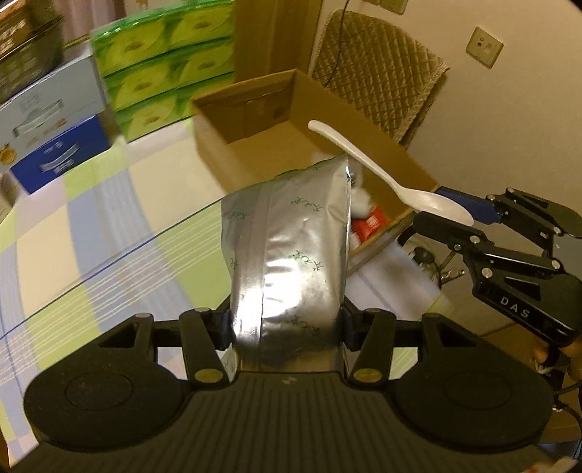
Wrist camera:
Input: Depth reading at the silver foil pouch at (291, 251)?
Output: 13 cm.
Input: Estimate the camera's range to the spot at pixel (380, 281).
Output: 39 cm.
Input: How far away does the spot at pixel (154, 207) sit from the point where this was shot?
Output: 40 cm.
Input: How far into the scene is the spot at pixel (376, 287), counting from the camera?
Output: 38 cm.
Input: From where the camera is, is the spot at pixel (387, 125) the more distant one compared to the spot at pixel (271, 191)? Return a boolean.
Output: True
Input: The spot at pixel (314, 236): less than 8 cm from camera? Return a boolean.
Output: False
Input: What is the depth value of the spot at pixel (63, 151)?
Output: 38 cm.
